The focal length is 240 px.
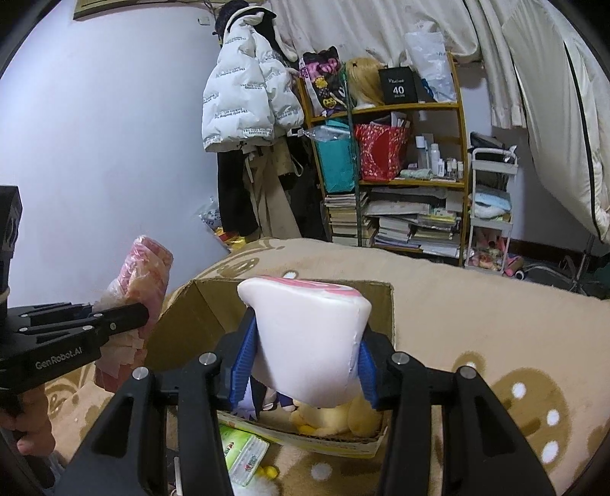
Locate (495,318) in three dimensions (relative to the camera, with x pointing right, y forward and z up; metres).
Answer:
(0.275, 0.245, -0.094)

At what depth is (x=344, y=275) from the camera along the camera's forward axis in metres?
0.43

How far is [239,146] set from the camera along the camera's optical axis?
895 millimetres

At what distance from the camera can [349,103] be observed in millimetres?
847

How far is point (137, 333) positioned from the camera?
0.477 ft

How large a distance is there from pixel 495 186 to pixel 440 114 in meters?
0.43

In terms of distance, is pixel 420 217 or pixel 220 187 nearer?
pixel 420 217

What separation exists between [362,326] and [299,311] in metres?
0.03

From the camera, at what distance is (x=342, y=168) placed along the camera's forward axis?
0.96 metres

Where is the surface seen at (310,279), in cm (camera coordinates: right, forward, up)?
(1.2, 44.0, -4.8)

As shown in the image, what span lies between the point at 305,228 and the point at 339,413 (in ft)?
3.69

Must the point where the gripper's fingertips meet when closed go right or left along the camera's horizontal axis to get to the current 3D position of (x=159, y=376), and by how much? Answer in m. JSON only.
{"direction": "left", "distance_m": 0.056}

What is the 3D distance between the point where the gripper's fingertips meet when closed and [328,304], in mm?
37

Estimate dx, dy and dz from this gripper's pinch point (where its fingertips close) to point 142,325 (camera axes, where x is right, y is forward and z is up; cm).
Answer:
(-12.8, 1.9, -2.1)

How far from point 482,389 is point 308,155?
1287 millimetres

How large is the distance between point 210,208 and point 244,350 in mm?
1248

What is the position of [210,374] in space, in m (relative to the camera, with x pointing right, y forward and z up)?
(-0.032, 0.069, -0.042)

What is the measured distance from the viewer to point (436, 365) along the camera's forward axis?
22.2 centimetres

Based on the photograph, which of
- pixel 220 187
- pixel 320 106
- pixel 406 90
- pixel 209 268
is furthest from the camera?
pixel 220 187

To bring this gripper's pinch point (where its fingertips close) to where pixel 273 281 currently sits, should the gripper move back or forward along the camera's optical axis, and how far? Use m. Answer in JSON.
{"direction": "back", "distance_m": 0.021}

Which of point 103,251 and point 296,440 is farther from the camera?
point 103,251

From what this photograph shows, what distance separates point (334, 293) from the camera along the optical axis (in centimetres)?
9.9

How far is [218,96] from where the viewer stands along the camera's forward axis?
743mm

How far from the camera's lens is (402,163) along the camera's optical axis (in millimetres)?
935

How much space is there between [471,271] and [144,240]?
1.564 ft

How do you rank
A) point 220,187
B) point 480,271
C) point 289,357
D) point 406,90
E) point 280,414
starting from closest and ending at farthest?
point 289,357 < point 280,414 < point 406,90 < point 480,271 < point 220,187
